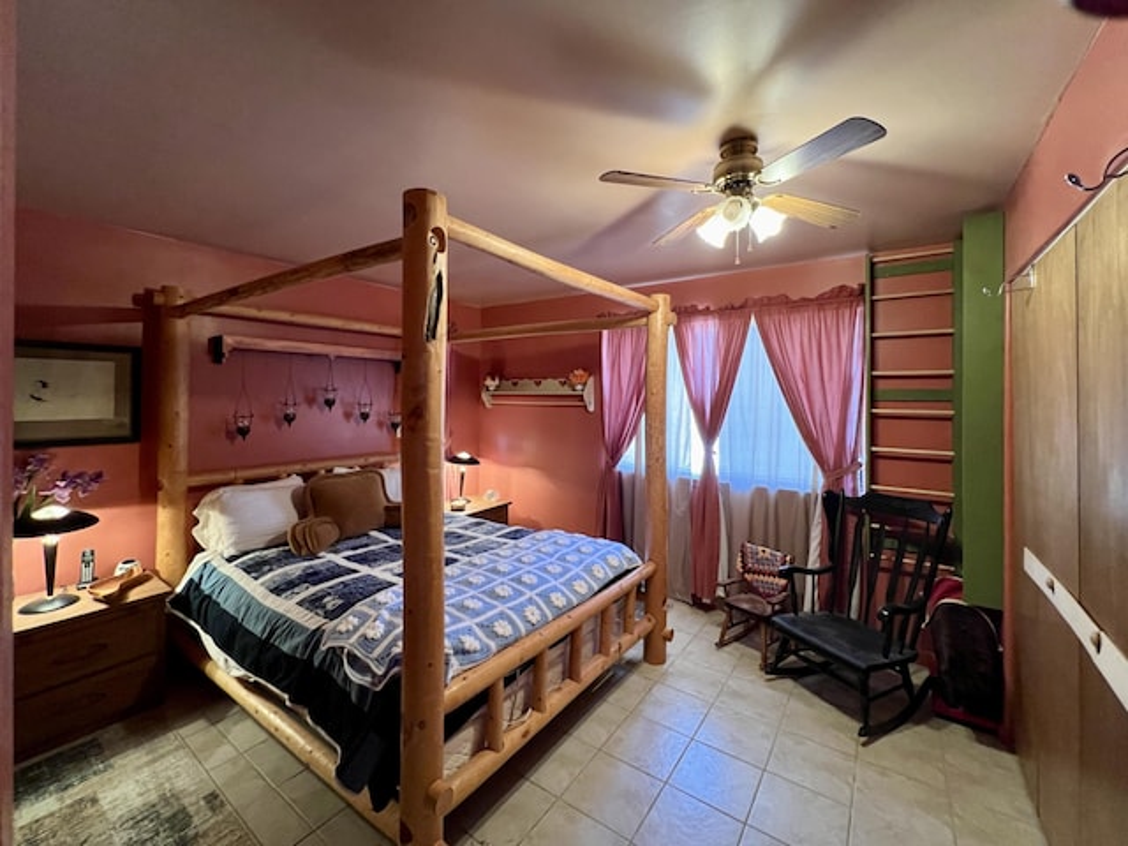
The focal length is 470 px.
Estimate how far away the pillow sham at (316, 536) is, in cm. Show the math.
Endpoints: (286, 536), (339, 536)
Actual size ≈ 31.1 cm
Size in pixels = 339 - 286 = 53 px
Distance = focal length × actual size / size in pixels = 470 × 31.1 / 53 = 275.8 cm
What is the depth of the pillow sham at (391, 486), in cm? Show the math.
Endpoints: (388, 466), (399, 502)
Actual size ≈ 28.3 cm
Size in pixels = √((399 - 388)² + (502 - 466)²) = 38 px
Distance = focal length × actual size / size in pixels = 470 × 28.3 / 38 = 350.0 cm
